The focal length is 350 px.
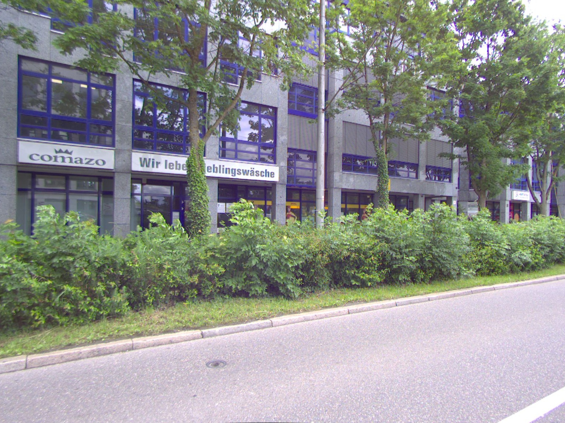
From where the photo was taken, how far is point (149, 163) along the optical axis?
13906 mm

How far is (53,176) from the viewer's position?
48.4 feet

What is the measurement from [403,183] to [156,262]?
803 inches

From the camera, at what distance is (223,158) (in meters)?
15.9

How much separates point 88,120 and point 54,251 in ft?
34.3

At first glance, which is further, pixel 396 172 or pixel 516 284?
pixel 396 172

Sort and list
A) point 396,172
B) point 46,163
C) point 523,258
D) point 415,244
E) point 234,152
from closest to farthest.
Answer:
1. point 415,244
2. point 523,258
3. point 46,163
4. point 234,152
5. point 396,172

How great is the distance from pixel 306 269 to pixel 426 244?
3349 mm

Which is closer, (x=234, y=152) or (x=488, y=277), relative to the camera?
(x=488, y=277)

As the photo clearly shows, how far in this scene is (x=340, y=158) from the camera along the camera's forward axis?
64.4 feet

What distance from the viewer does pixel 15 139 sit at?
1156 centimetres

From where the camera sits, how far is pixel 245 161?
16.3 metres

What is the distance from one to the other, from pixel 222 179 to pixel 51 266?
14.1 metres

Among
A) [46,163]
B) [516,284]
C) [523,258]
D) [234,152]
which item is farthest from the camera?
[234,152]

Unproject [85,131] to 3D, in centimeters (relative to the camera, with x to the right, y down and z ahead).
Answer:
(-751, -292, 1296)

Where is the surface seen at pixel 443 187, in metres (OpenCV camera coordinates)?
(11.42, -1.64, 25.27)

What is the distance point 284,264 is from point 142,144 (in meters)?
10.6

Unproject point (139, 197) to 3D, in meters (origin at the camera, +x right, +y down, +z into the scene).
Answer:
(-6.86, -0.65, 16.37)

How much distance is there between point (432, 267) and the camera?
831 centimetres

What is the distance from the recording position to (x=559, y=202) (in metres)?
36.1

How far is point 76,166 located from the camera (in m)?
12.7

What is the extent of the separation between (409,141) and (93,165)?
19005mm

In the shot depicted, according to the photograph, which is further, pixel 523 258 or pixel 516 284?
pixel 523 258
